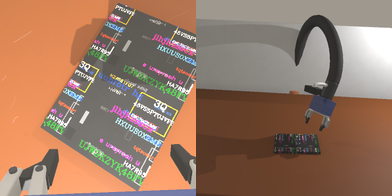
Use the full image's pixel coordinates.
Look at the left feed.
For the book at 128,93 and the surface at 37,45, whose distance to the camera is larger?
=> The surface at 37,45.
How far away from the viewer does the surface at 130,52 sit? No need to be exact.
=> 206 mm.
For this image, determine the depth of the surface at 111,58. No need to be exact.
=> 208 mm.
From the camera, how far is the surface at 63,38? No need to be exact.
=> 232 mm.
So how far away from us is the surface at 91,188 in this picture? No need to be exact.
=> 192 mm.
Please compute the straight-line distance between the book at 128,93 and the surface at 35,162. No need to be exact.
=> 125 mm.
